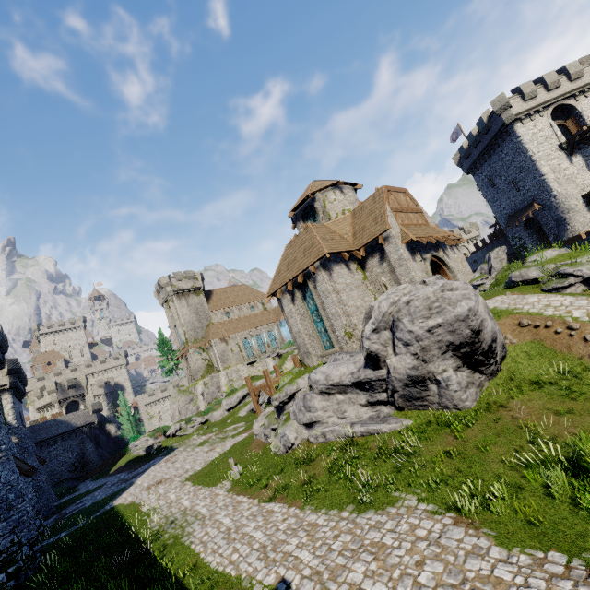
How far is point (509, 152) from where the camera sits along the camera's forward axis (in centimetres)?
3388

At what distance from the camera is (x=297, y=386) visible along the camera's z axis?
18016mm

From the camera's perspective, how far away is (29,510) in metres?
17.2

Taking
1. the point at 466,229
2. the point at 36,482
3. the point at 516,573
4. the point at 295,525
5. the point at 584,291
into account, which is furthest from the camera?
the point at 466,229

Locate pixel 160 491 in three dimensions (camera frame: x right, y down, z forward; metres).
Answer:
(-9.26, 13.58, 20.36)

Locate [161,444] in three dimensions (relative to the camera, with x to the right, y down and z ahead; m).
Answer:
(-18.81, 21.15, 41.66)

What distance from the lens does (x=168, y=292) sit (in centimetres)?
5450

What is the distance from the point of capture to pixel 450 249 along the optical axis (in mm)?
29188

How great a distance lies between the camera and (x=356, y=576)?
7.00 m

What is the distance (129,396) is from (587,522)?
87002mm

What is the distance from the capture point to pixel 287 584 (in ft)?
25.4

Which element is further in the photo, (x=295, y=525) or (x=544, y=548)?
(x=295, y=525)

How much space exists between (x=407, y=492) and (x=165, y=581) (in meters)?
8.60

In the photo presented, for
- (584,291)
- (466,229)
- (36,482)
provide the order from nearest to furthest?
(584,291) → (36,482) → (466,229)

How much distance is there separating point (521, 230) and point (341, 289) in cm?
3292

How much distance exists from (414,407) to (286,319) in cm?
1083

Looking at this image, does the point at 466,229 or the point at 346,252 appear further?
the point at 466,229

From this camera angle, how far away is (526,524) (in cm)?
673

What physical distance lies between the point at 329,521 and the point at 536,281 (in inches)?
705

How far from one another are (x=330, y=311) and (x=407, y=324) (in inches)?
262

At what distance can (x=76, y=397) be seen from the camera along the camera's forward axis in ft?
181

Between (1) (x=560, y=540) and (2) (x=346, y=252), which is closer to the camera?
(1) (x=560, y=540)

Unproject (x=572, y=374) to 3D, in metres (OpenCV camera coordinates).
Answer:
(10.10, 2.91, 10.76)
